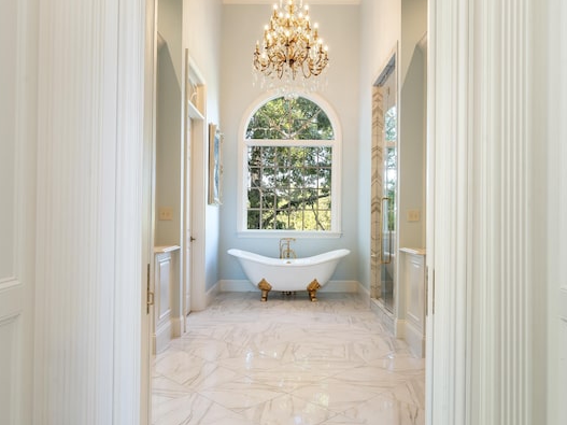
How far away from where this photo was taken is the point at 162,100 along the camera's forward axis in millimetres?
3744

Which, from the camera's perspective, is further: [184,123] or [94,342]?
[184,123]

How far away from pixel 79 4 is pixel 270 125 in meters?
5.15

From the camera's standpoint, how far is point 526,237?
3.35ft

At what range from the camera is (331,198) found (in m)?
6.20

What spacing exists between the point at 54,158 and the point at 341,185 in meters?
5.18

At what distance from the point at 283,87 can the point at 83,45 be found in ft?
16.9

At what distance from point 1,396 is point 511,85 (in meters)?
1.54

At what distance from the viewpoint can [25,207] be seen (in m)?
1.12

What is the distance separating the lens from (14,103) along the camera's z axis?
42.3 inches

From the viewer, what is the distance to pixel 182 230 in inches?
150

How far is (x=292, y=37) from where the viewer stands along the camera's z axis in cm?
430

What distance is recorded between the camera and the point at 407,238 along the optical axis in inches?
147

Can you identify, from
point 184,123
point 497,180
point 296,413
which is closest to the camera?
point 497,180

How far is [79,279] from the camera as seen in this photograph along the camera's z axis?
1.16 meters

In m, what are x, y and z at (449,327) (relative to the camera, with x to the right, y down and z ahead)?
(0.48, 0.33, 1.16)

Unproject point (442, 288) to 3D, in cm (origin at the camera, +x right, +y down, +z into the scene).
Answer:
(47, 23, 119)

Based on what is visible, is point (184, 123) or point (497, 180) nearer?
point (497, 180)

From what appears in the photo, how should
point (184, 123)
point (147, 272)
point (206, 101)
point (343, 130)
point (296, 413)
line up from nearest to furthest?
1. point (147, 272)
2. point (296, 413)
3. point (184, 123)
4. point (206, 101)
5. point (343, 130)

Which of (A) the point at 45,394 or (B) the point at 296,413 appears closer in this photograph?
(A) the point at 45,394

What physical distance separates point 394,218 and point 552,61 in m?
3.28

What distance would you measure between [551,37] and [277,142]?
5.31 meters

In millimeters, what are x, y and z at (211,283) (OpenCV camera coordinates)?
(-966, 953, 5476)
